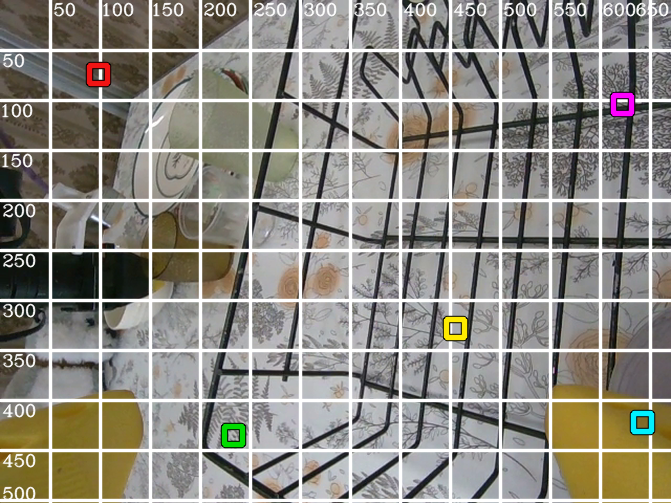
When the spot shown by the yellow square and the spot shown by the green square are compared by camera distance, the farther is the spot shown by the green square.
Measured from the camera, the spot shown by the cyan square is 7.0 centimeters away.
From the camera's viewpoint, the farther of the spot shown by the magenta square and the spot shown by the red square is the spot shown by the red square.
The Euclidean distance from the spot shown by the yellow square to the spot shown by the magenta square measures 17.8 centimeters.
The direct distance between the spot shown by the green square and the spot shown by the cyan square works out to 40.2 centimeters.
